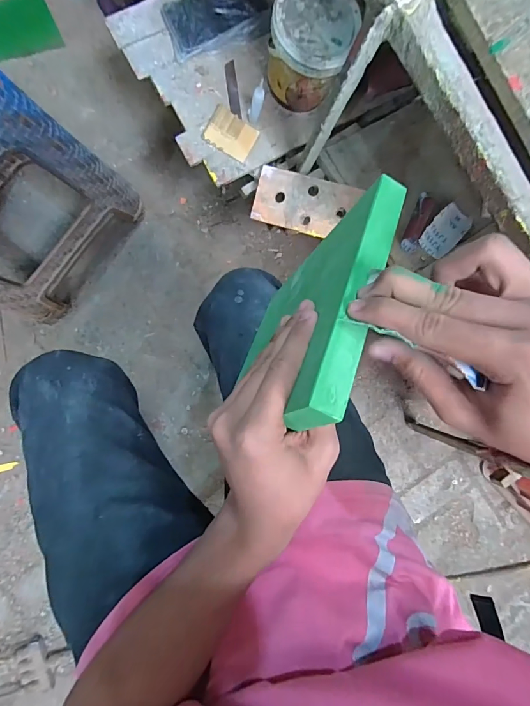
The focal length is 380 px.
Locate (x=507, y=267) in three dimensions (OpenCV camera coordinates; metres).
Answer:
(0.119, -0.042, 0.186)

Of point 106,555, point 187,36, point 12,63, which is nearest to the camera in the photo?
point 106,555

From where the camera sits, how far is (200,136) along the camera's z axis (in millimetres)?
635

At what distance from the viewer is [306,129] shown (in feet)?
2.168

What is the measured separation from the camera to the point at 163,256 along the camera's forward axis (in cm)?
91.0

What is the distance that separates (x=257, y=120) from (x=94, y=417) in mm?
549

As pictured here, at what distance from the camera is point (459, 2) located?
353 mm

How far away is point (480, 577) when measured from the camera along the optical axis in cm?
107.1

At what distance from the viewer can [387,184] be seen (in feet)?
0.833

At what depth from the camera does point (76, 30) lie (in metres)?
0.884

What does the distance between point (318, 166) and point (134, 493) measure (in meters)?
0.595

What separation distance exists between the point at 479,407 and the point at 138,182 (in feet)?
3.046

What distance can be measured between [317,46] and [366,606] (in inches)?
27.00

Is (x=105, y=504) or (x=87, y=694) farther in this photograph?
(x=105, y=504)

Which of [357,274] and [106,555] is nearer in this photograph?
[357,274]

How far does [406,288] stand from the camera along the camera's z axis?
0.637 feet

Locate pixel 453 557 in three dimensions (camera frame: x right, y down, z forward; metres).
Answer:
(0.525, 0.569, 1.056)

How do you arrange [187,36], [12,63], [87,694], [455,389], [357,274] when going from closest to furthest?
[455,389] < [357,274] < [87,694] < [187,36] < [12,63]

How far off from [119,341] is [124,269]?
0.174 m

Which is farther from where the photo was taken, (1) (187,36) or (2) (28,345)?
(2) (28,345)

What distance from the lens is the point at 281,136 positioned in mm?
666

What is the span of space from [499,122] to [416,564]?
0.434m

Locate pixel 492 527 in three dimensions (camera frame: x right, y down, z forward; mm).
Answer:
(644, 494, 1075)
